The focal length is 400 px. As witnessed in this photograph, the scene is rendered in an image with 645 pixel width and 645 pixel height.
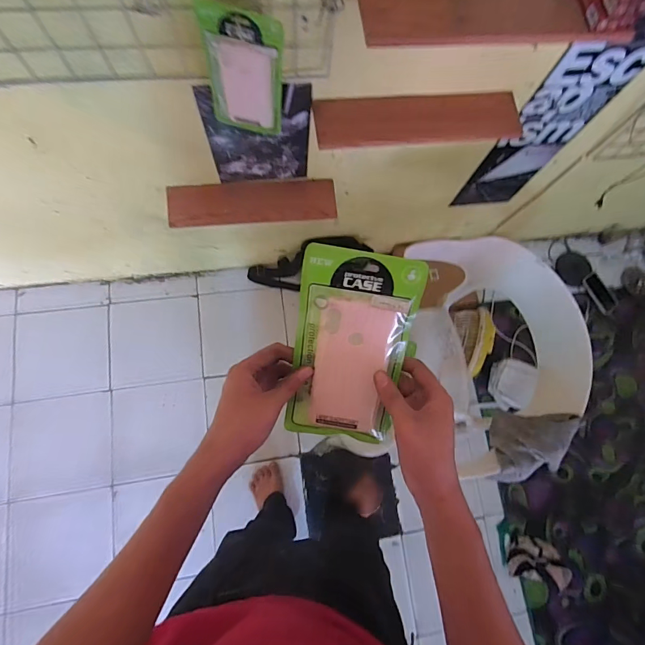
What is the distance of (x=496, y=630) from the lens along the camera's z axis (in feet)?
1.109

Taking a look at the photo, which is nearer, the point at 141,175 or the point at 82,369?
the point at 141,175

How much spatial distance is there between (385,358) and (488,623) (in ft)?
0.784

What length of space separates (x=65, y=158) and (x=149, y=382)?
0.771 m

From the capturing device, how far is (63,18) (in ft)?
1.757

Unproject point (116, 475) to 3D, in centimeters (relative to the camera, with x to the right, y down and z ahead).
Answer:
(-65.0, 48.4, 128.8)

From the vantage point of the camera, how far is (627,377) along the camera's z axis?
1.462 m

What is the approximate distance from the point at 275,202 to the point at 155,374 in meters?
0.757

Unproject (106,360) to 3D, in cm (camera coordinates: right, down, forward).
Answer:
(-72.2, 12.5, 135.6)

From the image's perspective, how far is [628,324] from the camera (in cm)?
157.1

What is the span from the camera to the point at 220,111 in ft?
2.140

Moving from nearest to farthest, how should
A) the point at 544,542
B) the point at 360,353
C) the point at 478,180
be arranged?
the point at 360,353 → the point at 478,180 → the point at 544,542

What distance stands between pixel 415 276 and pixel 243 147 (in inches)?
24.13

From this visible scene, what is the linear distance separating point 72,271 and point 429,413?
135.5cm

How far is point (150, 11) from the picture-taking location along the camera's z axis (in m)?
0.524

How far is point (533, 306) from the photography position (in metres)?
0.830

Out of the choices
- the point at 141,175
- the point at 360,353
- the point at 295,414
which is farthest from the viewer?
the point at 141,175

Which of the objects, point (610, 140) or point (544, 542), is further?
point (544, 542)

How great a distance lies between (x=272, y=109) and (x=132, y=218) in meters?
0.589

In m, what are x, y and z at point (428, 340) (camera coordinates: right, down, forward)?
(0.300, 0.050, 1.111)

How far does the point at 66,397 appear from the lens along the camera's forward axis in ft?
4.342

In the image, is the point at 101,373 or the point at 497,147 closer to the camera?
the point at 497,147

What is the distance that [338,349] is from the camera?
15.63 inches
